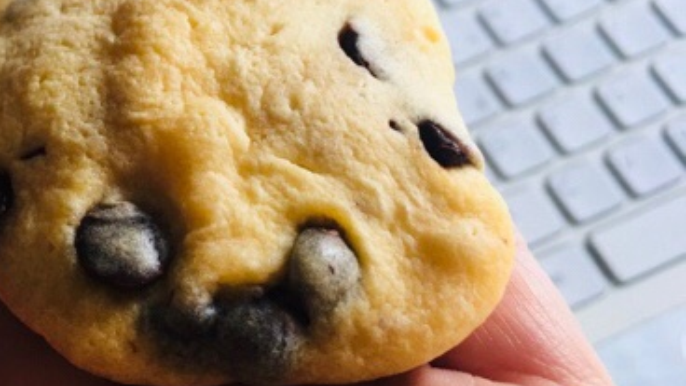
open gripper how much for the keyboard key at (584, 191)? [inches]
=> 0.6 inches wide.
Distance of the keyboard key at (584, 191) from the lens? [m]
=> Roughly 0.298 meters.
